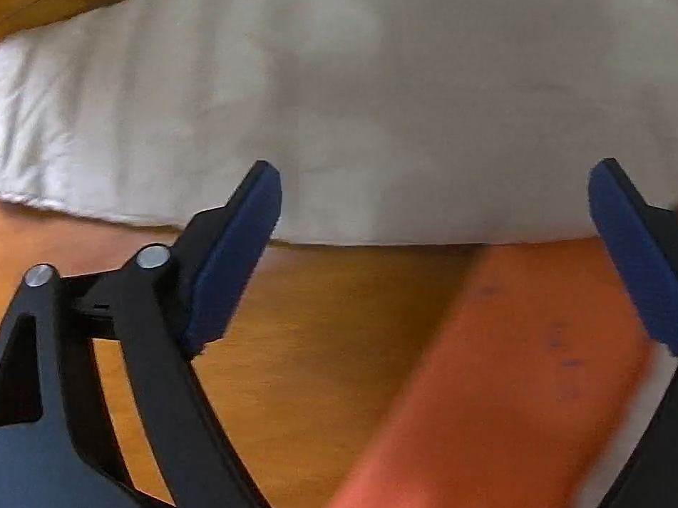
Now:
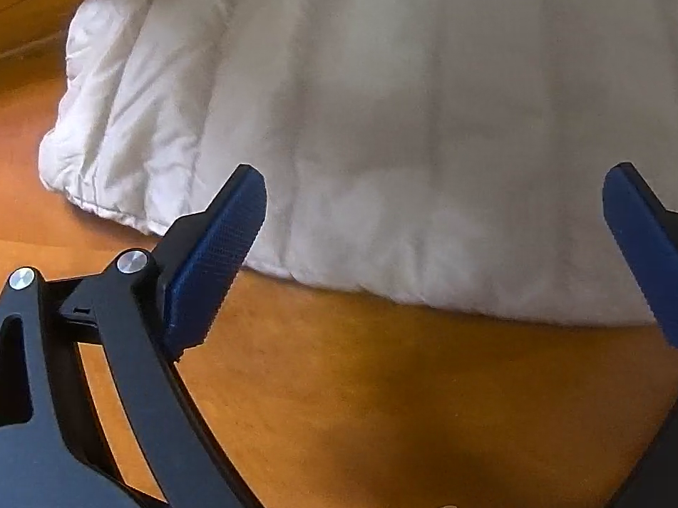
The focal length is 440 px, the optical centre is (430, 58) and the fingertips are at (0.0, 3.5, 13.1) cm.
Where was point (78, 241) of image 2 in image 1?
[4, 230]
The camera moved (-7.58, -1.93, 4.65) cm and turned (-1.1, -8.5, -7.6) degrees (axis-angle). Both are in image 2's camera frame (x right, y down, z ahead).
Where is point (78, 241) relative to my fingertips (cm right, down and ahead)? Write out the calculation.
Same point in image 1: (4, 230)
Lens distortion: large, but it mostly cancels out here
Corrected for the turn = (4, 230) rotated by (1.1, 8.5, 7.6) degrees = (102, 154)
Shift in y = 154 - 241 = -87 px
Pixels from centre = 154 - 58 = 96 px
Depth = (focal length × move down - pixels from centre × move ahead) / shift = (440 × (-1.93) - 96 × 4.65) / (-87) = (-849.2 - 446.4) / (-87) = -1295.6 / (-87) = 14.9 cm
Right of the camera ≈ -17.3 cm
Down from the camera ≈ 9.0 cm
Offset = (right, down, depth) - fingertips = (-17.3, 9.0, 14.9) - (0.0, 3.5, 13.1) = (-17.3, 5.5, 1.8) cm
Is that point where the fingertips would close? no
